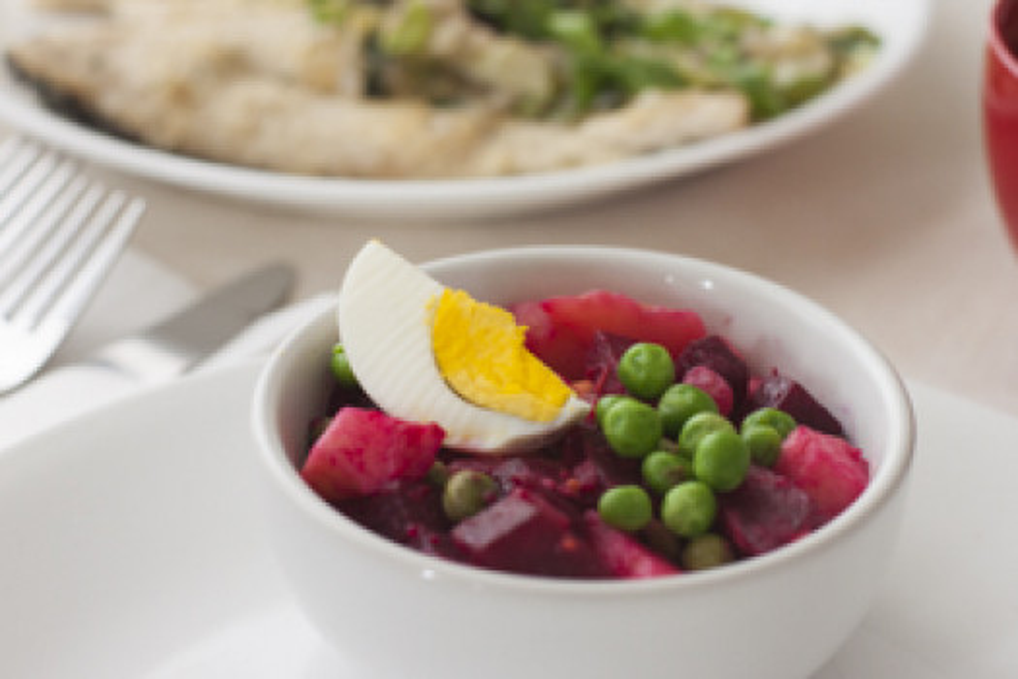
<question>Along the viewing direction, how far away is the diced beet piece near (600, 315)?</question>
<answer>About 14.0 inches</answer>
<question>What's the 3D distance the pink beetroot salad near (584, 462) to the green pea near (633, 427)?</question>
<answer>About 0.5 inches</answer>
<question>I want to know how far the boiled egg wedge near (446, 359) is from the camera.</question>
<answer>About 13.1 inches</answer>
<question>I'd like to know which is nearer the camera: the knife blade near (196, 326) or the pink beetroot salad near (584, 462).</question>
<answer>The pink beetroot salad</answer>
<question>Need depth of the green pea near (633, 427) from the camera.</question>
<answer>About 12.4 inches</answer>
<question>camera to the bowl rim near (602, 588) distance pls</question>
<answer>About 11.2 inches</answer>
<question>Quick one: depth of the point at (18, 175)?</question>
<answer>About 19.8 inches</answer>
